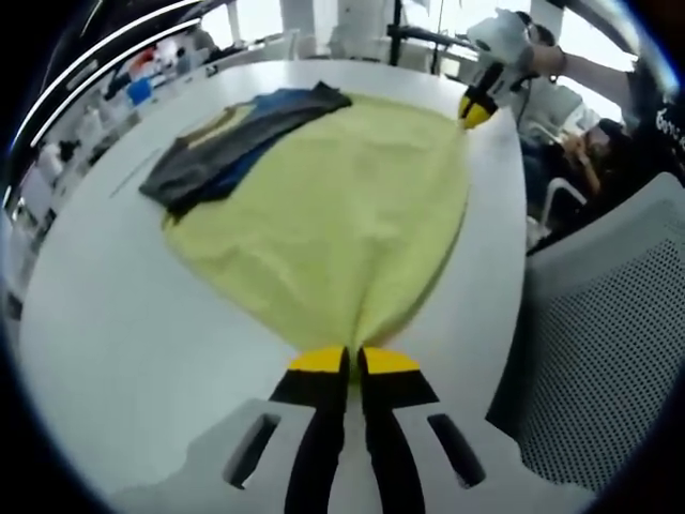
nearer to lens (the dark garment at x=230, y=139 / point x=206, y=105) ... the dark garment at x=230, y=139
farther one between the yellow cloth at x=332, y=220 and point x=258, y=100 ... point x=258, y=100
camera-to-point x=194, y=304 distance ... 13.6 cm
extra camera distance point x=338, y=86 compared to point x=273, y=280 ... 21.8 cm
